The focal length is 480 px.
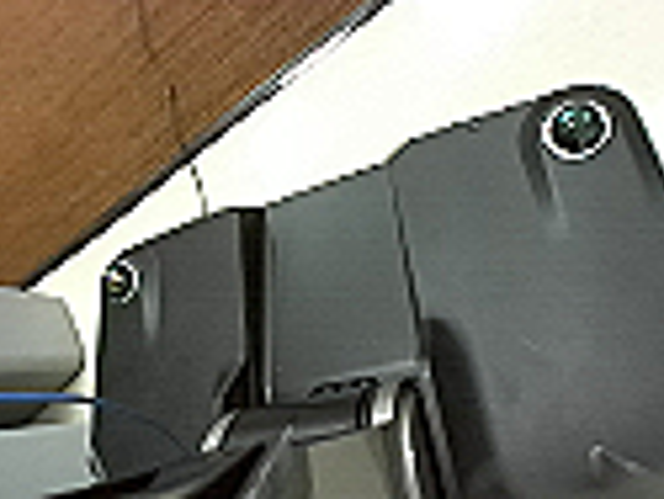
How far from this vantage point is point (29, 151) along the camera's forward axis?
3.968 feet

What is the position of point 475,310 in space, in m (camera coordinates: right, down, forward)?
(0.126, 0.054, 0.414)

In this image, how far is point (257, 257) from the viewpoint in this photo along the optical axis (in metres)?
0.568

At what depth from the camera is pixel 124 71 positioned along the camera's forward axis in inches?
43.07

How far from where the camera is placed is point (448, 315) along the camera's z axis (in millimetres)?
422

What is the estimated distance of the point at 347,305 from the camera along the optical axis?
0.506 meters

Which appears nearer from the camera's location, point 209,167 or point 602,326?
point 602,326

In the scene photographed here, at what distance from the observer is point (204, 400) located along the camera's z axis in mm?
512

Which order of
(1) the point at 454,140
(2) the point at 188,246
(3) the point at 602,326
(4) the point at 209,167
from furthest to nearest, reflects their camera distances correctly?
(4) the point at 209,167, (2) the point at 188,246, (1) the point at 454,140, (3) the point at 602,326

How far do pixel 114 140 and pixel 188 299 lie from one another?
2.227 feet

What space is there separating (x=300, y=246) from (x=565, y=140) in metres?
0.300

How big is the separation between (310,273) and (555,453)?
298 millimetres

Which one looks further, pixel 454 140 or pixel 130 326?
pixel 130 326

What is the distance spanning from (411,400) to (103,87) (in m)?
1.070

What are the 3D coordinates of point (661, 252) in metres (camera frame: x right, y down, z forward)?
(0.268, 0.002, 0.373)

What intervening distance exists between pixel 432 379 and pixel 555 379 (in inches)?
3.87

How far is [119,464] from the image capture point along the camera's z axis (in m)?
0.541

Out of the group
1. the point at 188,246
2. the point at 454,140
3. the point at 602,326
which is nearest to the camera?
the point at 602,326

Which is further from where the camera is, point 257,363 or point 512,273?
point 257,363

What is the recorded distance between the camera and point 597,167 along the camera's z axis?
405 millimetres

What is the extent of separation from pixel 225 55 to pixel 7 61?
2.064 ft

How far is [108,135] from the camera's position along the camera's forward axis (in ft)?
3.595

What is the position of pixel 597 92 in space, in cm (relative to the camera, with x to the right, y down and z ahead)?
(24.0, -14.2, 41.8)
